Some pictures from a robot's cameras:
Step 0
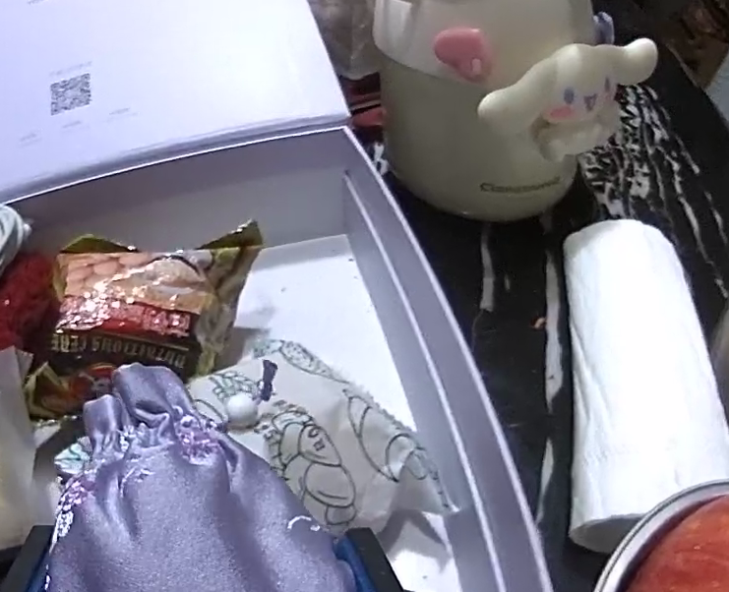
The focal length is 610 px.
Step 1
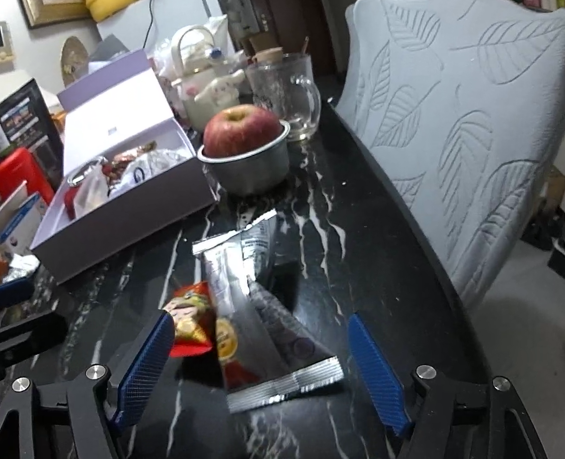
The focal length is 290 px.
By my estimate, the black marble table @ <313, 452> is 111mm from the camera.
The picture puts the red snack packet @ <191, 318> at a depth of 149mm.
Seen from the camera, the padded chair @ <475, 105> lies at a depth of 243mm.
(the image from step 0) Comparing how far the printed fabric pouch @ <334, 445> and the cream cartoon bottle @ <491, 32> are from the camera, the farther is the cream cartoon bottle.
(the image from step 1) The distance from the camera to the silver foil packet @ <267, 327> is 136mm.
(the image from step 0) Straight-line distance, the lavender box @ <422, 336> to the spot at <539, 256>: 106mm.
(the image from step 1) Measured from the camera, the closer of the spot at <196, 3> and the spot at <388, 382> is the spot at <388, 382>.
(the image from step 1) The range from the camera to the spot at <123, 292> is 225mm.
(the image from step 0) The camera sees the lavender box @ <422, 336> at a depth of 185mm.
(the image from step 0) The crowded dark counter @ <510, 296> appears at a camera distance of 248mm.
